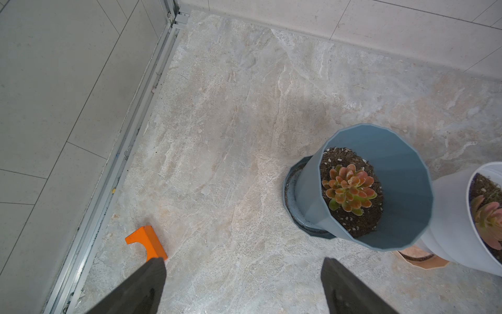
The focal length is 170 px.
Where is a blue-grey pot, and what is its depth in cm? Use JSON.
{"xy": [400, 168], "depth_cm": 23.4}
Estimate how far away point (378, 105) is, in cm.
37.8
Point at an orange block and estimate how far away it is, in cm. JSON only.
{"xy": [143, 236], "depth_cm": 26.1}
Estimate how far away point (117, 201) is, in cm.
30.0
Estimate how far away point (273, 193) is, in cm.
31.9
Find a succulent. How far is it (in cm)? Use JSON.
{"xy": [349, 191], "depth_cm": 22.9}
